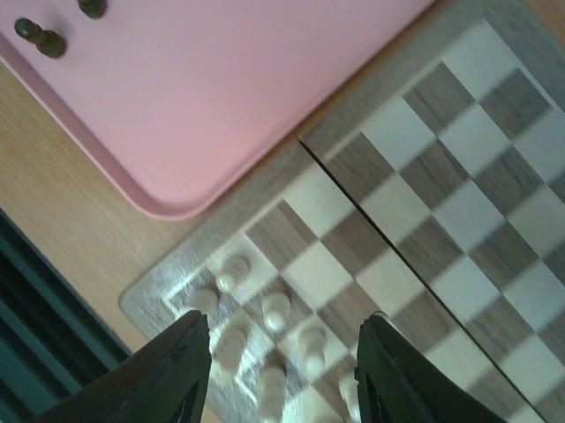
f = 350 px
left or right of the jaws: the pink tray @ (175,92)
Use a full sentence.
To bring the tool in line with the pink tray @ (175,92), nudge it left.
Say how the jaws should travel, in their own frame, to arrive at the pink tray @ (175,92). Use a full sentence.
Using the gripper's own axes, the move from the fingertips to the pink tray @ (175,92) is 7.2 centimeters to the left, 4.5 centimeters up and 15.7 centimeters forward.
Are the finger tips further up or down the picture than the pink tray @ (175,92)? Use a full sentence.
In the picture, the finger tips appear further down.
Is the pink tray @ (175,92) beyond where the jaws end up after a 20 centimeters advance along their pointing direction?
No.
